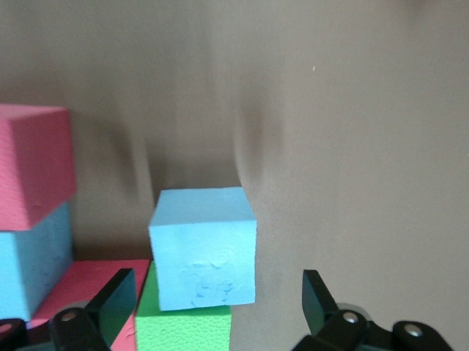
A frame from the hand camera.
If the photo were rotated a quarter turn counterclockwise, would the red block at (x=38, y=182) end up nearer the top or bottom? Answer: Bottom
Sweeping the gripper from the image's left edge toward its right edge, which object does it meet first, the red block at (x=38, y=182) or the light blue block at (x=202, y=228)? Answer: The red block
